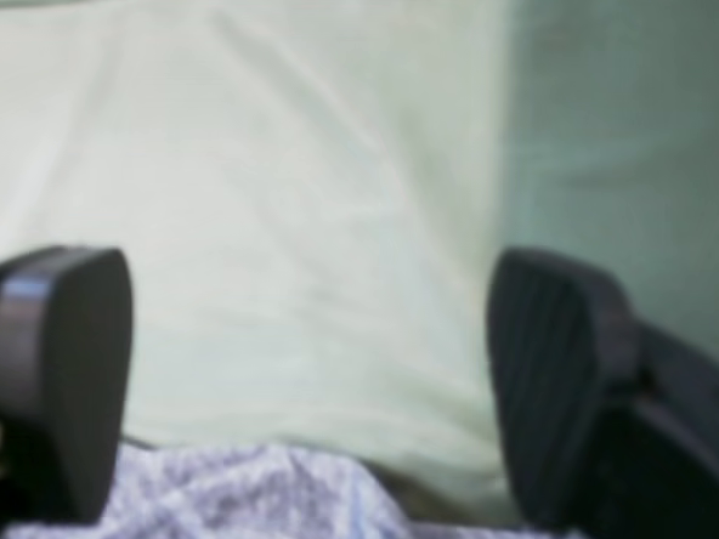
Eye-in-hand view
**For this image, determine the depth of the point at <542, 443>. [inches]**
around 3.5 inches

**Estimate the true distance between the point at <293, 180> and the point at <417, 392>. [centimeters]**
around 9.7 centimeters

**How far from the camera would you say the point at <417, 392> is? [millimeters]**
around 216 millimeters

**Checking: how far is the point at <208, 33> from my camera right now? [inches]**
around 11.9 inches

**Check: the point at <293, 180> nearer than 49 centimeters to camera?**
yes

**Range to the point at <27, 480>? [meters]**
around 0.077 meters

